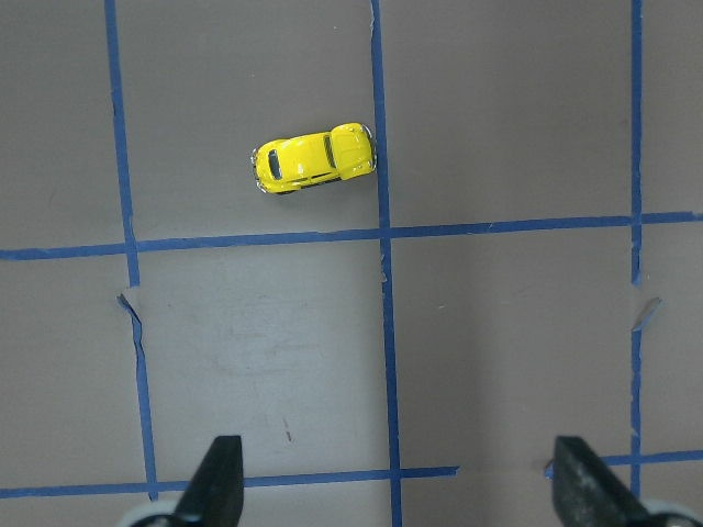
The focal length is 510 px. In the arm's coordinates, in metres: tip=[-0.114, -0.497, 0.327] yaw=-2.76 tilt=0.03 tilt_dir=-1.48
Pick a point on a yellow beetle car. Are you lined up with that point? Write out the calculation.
Yellow beetle car: pixel (289, 165)
Going straight down, the gripper lands at: (365, 297)
Error right in the picture: about -0.066 m
Error up in the picture: about 0.122 m
Picture right, in the arm's axes = (cos(yaw), sin(yaw)) = (cos(-2.76), sin(-2.76)) = (-0.928, -0.372)
Picture up, in the arm's axes = (-sin(yaw), cos(yaw)) = (0.372, -0.928)
Move = error right * picture right + error up * picture up = -0.066 * (-0.928, -0.372) + 0.122 * (0.372, -0.928) = (0.107, -0.089) m
New position = tip + move = (-0.114, -0.497) + (0.107, -0.089) = (-0.007, -0.586) m
Length of the move = sqrt(0.107^2 + (-0.089)^2) = 0.139 m
Lined up (within 0.02 m)? 0.139 >= 0.02, so no
